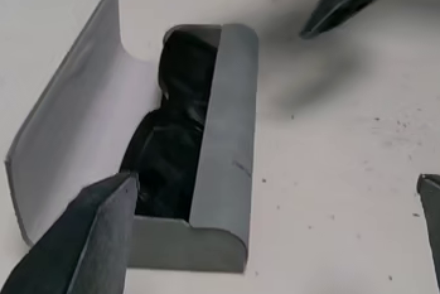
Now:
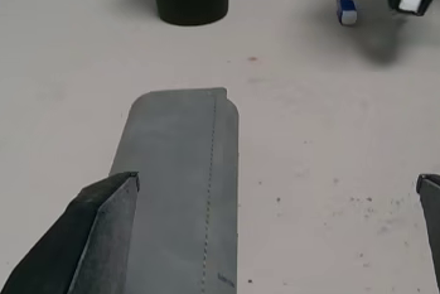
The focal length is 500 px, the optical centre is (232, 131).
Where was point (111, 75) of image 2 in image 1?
[140, 11]
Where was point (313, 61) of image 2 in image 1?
hidden
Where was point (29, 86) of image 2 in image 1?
[64, 20]
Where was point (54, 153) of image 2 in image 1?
hidden
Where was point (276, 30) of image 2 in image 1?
out of view
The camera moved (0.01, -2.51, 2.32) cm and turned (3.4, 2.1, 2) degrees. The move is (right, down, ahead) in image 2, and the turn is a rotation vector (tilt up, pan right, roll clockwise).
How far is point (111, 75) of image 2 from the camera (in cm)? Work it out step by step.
Same point in image 1: (140, 11)
Lens distortion: small
Corrected for the turn = (140, 11) rotated by (-3.4, -2.1, -2) degrees = (119, 45)
Parallax in y = 45 - 75 = -30 px
Pixels from centre = 45 - 131 = -86 px
Depth = (focal length * move down - pixels from centre * move ahead) / parallax = (500 * (-2.51) - (-86) * 2.32) / (-30) = (-1255 - (-199.52)) / (-30) = -1055.48 / (-30) = 35.2 cm
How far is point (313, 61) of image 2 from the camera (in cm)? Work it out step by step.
Same point in image 1: hidden, so can't triangulate
Depth by eye: about 35.5 cm
